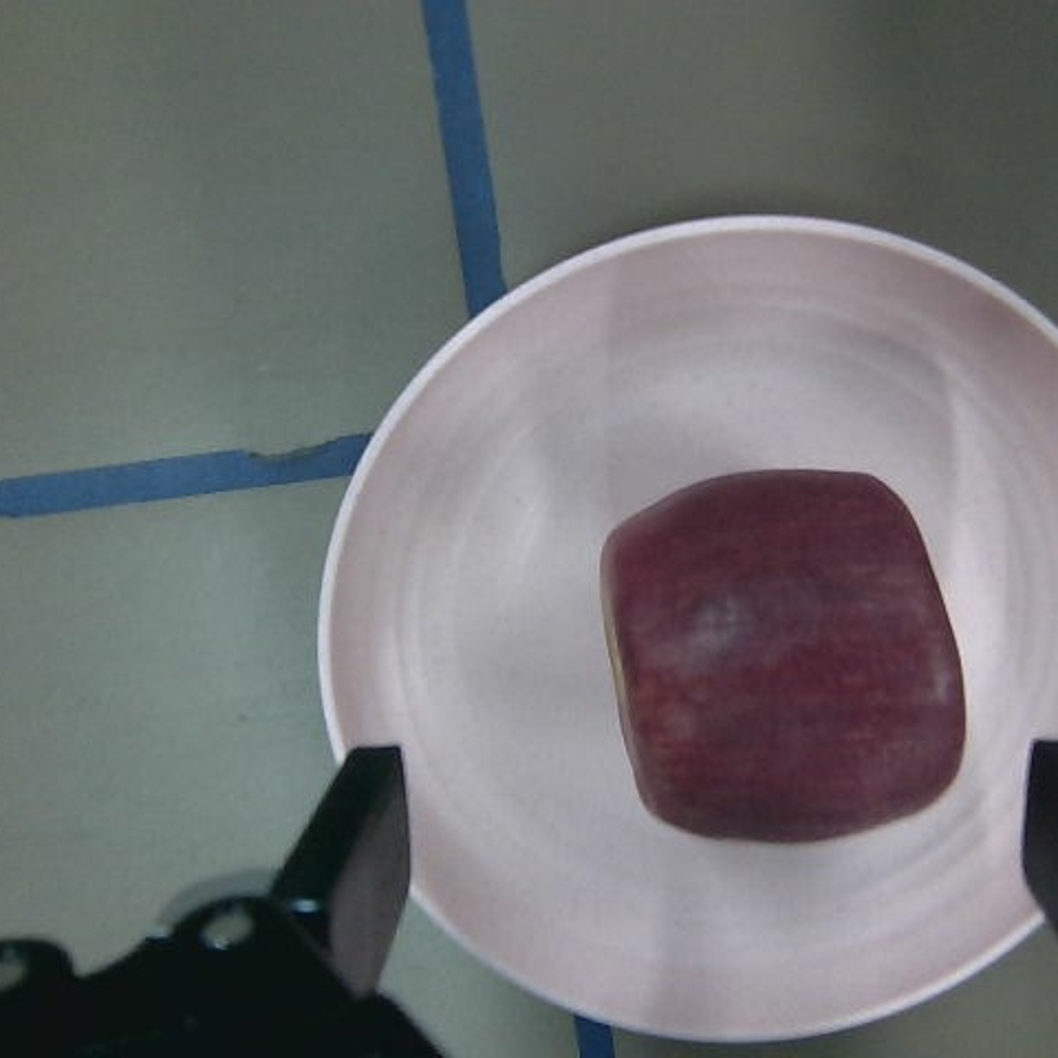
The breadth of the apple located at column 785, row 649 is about 5.9 centimeters.
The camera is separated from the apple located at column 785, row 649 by 17.2 centimeters.
